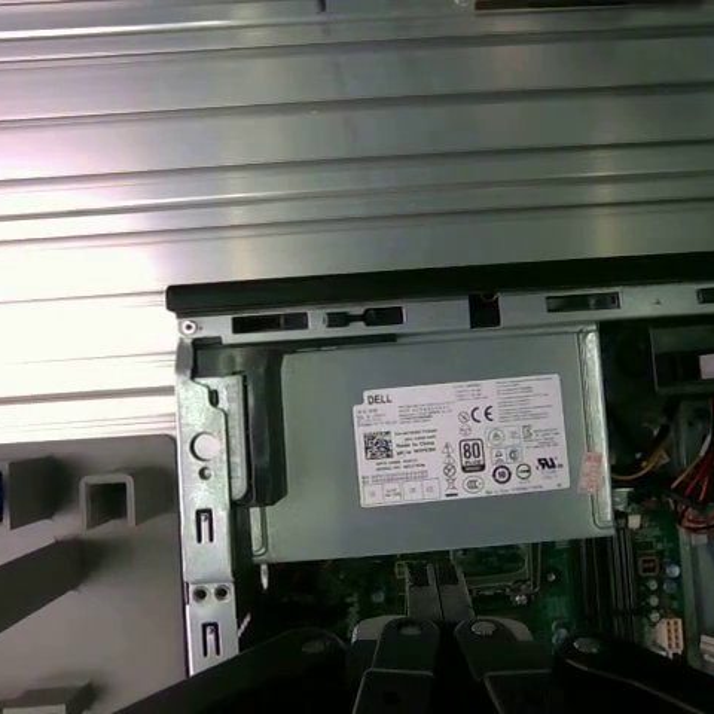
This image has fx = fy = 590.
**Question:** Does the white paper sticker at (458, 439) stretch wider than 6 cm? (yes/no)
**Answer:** no

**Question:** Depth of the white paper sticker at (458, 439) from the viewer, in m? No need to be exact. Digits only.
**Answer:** 0.22

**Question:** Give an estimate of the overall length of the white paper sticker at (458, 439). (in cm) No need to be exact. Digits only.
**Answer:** 8

